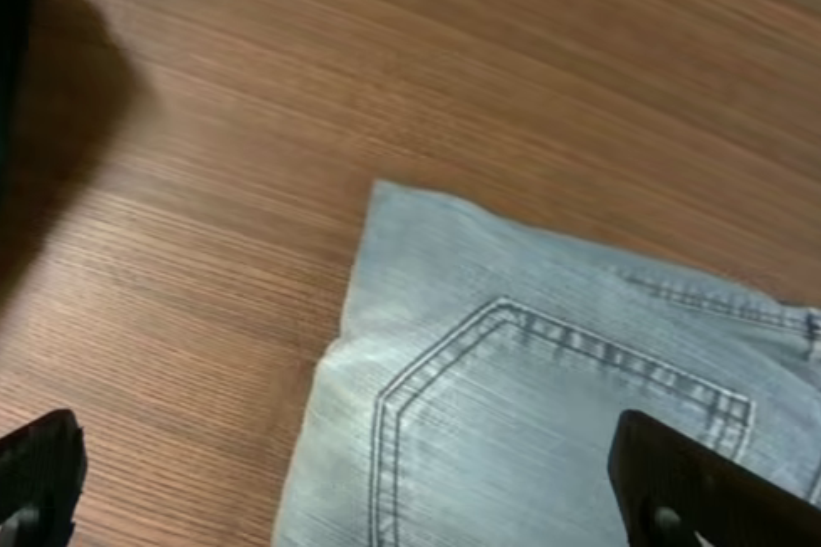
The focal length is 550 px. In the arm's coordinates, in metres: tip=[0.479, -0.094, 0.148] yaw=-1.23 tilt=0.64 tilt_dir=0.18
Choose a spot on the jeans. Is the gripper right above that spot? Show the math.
Jeans: at (524, 331)
Spot straight below the gripper: (309, 381)
Offset right in the picture: about 0.103 m
Offset up in the picture: about 0.024 m
Picture right, in the arm's axes = (cos(yaw), sin(yaw)) = (cos(-1.23), sin(-1.23)) = (0.334, -0.942)
Picture up, in the arm's axes = (-sin(yaw), cos(yaw)) = (0.942, 0.334)
Move = offset right * picture right + offset up * picture up = 0.103 * (0.334, -0.942) + 0.024 * (0.942, 0.334) = (0.057, -0.089) m
New position = tip + move = (0.479, -0.094) + (0.057, -0.089) = (0.536, -0.183) m
Distance to move = sqrt(0.057^2 + (-0.089)^2) = 0.106 m
Lined up (within 0.02 m)? 0.106 >= 0.02, so no
